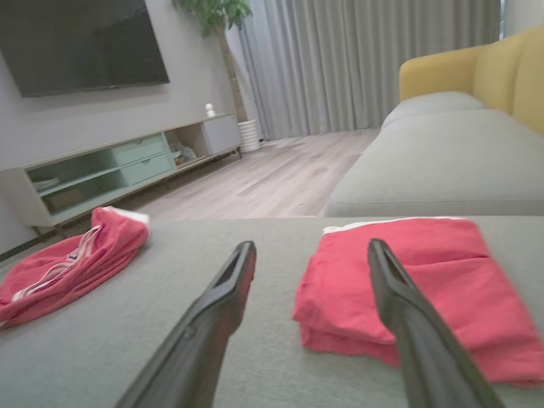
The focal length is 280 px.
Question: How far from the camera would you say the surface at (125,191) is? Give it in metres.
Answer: 2.14 m

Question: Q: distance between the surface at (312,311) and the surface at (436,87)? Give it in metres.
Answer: 2.75 m

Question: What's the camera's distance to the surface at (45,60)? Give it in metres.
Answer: 2.00 m

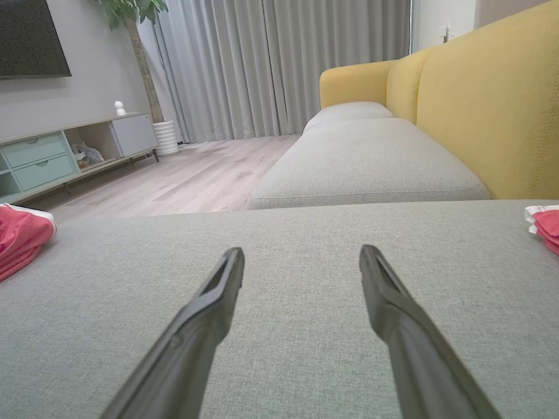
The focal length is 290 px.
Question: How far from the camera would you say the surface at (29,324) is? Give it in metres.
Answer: 0.29 m

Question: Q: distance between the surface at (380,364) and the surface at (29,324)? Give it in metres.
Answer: 0.34 m

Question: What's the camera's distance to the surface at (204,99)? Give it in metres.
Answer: 3.88 m

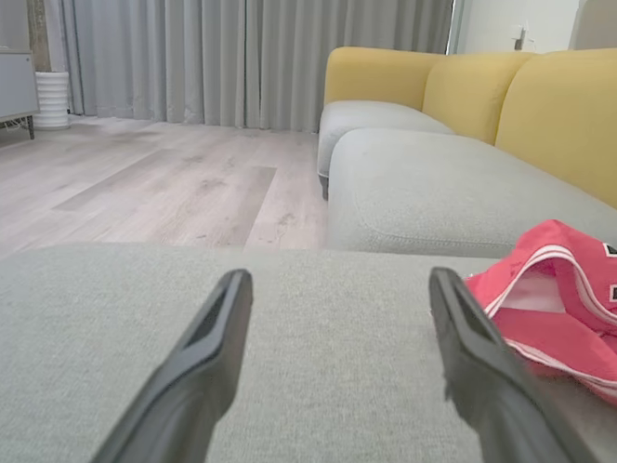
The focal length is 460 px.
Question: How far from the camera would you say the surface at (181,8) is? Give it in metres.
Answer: 3.52 m

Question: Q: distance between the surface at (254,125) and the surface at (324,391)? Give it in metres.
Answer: 3.66 m

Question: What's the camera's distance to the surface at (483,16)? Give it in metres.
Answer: 2.76 m

